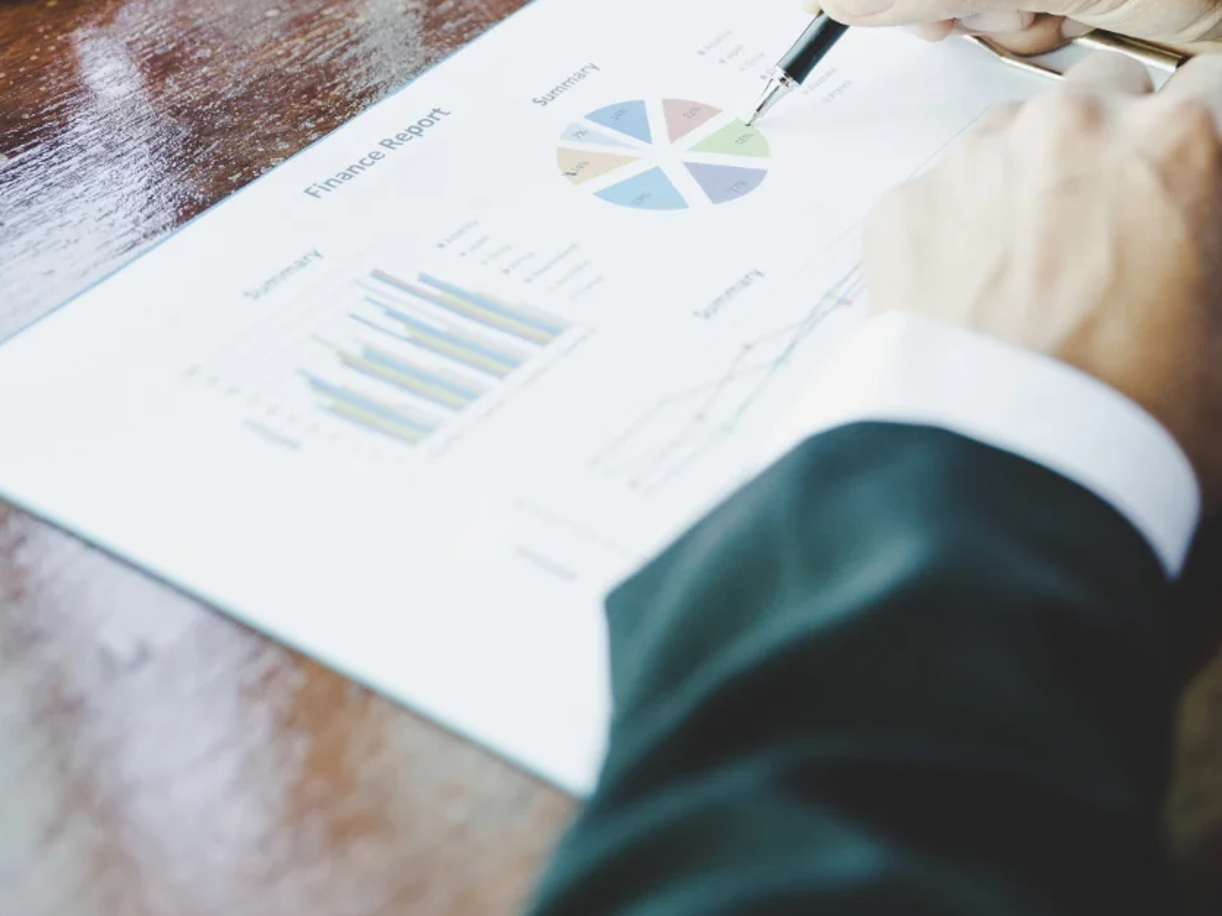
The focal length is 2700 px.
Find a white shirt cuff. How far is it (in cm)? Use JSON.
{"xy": [1011, 417], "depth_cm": 51.2}
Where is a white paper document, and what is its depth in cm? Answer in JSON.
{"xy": [498, 338], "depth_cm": 56.8}
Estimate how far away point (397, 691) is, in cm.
49.9
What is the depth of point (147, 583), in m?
0.52
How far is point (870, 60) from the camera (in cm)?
66.1
